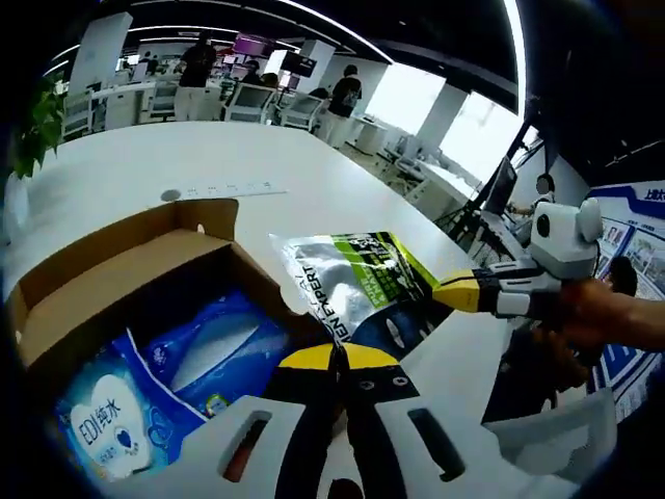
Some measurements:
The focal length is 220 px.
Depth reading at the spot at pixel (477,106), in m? 3.28 m
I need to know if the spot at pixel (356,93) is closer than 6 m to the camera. yes
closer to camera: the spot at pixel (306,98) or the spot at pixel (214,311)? the spot at pixel (214,311)
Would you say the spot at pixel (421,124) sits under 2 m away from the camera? no
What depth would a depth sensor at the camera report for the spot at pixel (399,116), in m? 4.43 m
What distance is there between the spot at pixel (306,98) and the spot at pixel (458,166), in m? 3.24 m
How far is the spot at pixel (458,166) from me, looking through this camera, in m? 3.84 m
